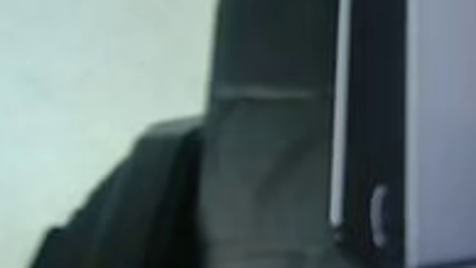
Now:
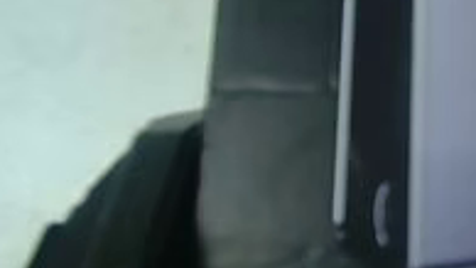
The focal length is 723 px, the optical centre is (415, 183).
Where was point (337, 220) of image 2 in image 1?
moved
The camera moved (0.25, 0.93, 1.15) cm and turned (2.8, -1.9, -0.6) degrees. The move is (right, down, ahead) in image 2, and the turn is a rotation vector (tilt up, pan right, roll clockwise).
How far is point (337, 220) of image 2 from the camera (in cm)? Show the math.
Match in image 1: it moved, so can't triangulate
Depth by eye ≈ 8.9 cm
